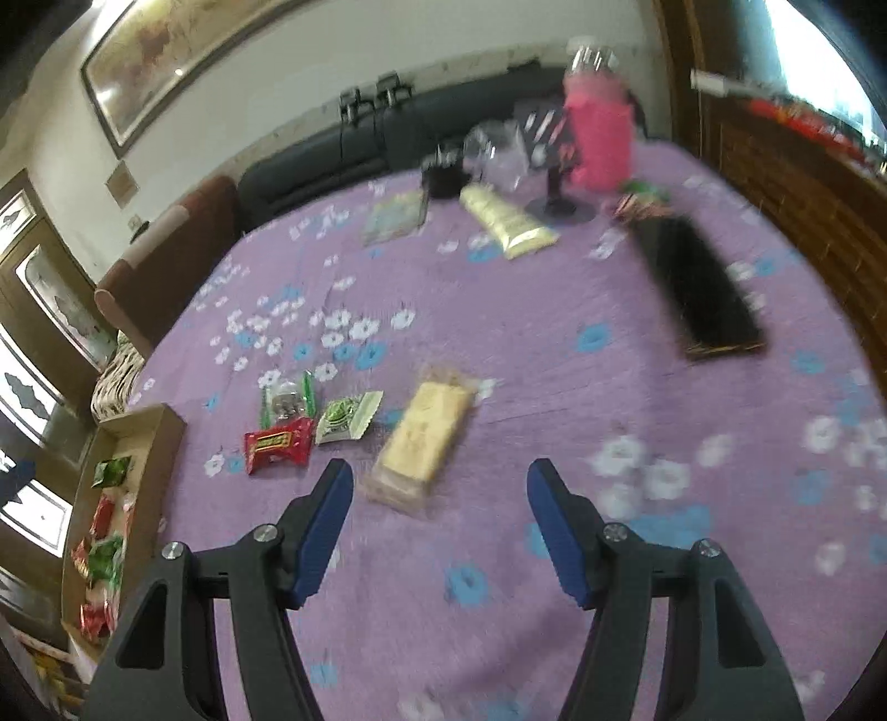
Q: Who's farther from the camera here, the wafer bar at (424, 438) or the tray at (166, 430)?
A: The tray
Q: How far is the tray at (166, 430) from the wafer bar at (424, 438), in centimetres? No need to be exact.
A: Roughly 27 centimetres
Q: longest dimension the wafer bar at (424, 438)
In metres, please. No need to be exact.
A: Roughly 0.09 metres
